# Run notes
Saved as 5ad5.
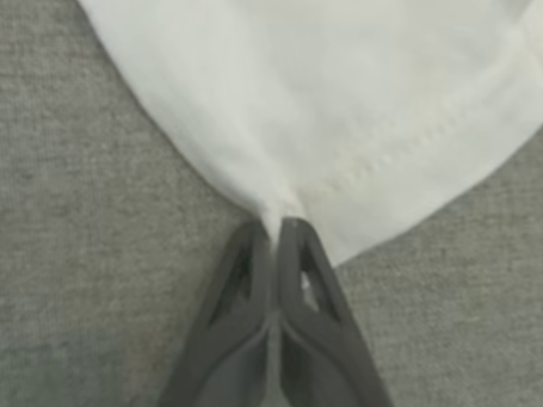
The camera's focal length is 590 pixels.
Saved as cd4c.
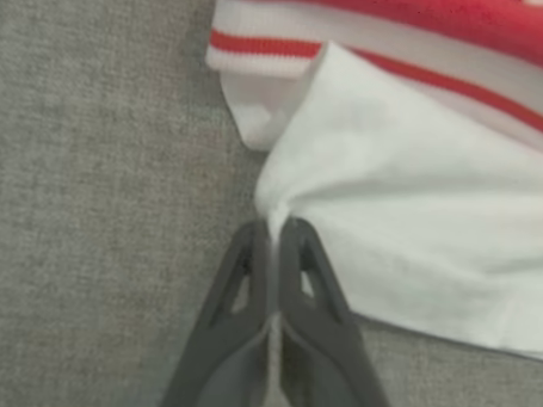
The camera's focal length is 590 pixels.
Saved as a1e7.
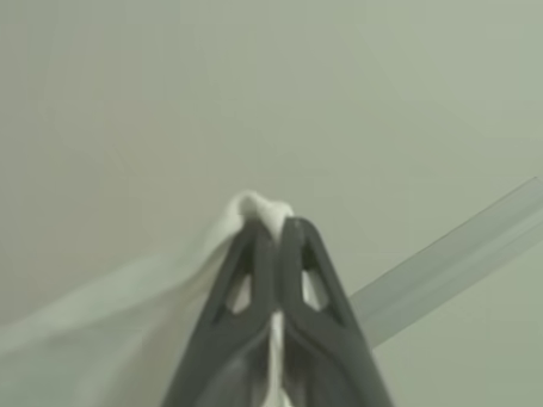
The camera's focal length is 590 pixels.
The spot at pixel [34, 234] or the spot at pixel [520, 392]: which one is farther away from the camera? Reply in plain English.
The spot at pixel [520, 392].
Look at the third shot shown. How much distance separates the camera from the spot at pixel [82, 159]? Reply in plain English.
About 17.3 inches from the camera.
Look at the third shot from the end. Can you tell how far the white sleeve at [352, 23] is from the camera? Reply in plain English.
4.2 inches from the camera.
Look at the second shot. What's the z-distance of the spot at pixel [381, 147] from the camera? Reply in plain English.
Roughly 4.6 inches.
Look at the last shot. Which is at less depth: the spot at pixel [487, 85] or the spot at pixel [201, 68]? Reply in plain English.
I'd say the spot at pixel [201, 68].
